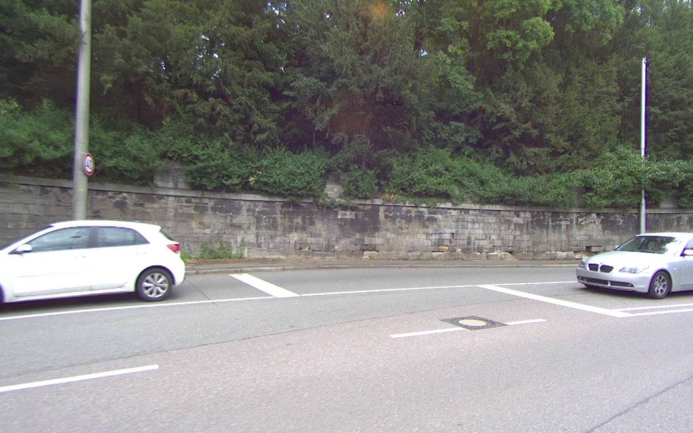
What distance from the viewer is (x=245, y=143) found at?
49.0 feet

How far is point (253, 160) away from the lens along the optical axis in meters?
14.9

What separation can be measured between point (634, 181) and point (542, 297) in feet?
44.2

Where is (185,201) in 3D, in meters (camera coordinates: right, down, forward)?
(-5.36, -0.48, 13.94)

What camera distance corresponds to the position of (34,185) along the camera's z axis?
11624 mm

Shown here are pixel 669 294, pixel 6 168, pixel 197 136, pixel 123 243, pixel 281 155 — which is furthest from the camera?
pixel 281 155

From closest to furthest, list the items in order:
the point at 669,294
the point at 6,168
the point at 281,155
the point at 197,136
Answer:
the point at 669,294, the point at 6,168, the point at 197,136, the point at 281,155

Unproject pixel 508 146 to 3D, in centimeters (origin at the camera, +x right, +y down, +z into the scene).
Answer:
(752, -311, 1959)

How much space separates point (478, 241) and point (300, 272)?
8.74 m

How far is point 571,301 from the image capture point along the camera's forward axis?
27.8 ft

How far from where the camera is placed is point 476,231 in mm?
17143

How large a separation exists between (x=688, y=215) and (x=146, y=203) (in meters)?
24.2

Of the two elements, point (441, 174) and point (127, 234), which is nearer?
point (127, 234)

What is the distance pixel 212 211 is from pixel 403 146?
8.73 m

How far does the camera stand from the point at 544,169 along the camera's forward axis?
19.1 m

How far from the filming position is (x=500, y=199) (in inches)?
691

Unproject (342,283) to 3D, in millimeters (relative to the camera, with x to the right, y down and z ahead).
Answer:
(-106, 1552, 9962)

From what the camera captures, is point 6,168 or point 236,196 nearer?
point 6,168

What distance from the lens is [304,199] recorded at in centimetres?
1527

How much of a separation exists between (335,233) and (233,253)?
12.2 ft

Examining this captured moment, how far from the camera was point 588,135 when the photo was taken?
1865cm

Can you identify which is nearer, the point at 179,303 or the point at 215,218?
the point at 179,303

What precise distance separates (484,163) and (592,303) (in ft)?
33.0
